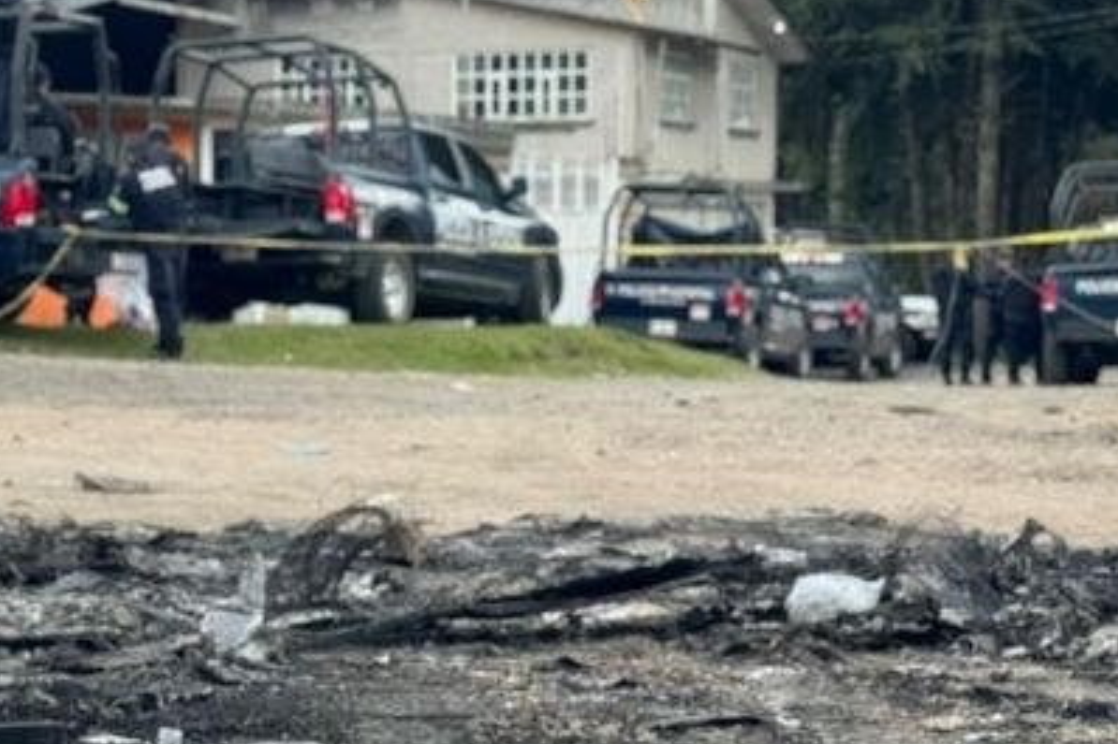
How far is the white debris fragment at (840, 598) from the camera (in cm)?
836.7
